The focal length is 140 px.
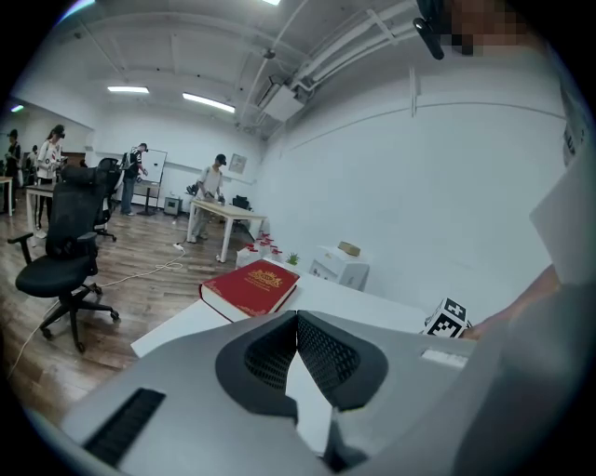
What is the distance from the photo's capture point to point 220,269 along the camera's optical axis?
5.854ft

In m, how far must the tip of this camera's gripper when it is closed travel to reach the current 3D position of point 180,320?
0.29

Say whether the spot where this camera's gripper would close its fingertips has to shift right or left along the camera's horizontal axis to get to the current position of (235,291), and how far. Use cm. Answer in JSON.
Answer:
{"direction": "left", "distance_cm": 15.8}

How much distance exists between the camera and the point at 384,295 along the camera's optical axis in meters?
0.83

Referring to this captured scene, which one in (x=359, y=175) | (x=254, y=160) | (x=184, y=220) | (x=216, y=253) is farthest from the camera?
(x=254, y=160)

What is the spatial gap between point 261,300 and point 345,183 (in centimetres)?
127.3

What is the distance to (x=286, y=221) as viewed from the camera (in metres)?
2.10

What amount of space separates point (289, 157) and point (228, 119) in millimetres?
2778

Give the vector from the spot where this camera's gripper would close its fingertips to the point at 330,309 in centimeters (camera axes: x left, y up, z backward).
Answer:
(-9.8, -17.9, -32.5)

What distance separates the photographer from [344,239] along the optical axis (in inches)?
46.93

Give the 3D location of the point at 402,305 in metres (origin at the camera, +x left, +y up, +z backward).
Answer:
(-0.529, -0.336, -0.581)

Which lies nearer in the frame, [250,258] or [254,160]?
[250,258]

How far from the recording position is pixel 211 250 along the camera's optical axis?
221.2cm

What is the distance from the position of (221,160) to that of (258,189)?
5.356 ft

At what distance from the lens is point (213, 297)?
0.27 metres

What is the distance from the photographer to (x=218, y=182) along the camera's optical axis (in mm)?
2361

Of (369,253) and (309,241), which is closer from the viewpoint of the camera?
(369,253)

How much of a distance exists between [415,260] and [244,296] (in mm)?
926

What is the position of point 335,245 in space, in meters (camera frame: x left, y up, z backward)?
(-0.343, -0.060, -1.262)

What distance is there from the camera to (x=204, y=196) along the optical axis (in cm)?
221.5

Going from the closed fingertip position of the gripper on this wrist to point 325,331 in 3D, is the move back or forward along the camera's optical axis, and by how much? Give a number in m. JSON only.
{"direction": "back", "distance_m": 0.027}

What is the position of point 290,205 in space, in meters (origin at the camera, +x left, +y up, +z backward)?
(0.120, 0.503, -2.082)

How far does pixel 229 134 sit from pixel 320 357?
5.11 metres

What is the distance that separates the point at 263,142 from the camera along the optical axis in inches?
157.37

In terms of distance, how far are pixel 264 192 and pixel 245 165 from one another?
169.0cm

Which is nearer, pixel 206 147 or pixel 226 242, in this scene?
pixel 226 242

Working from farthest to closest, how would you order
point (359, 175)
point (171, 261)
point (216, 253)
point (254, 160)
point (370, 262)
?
point (254, 160), point (216, 253), point (171, 261), point (359, 175), point (370, 262)
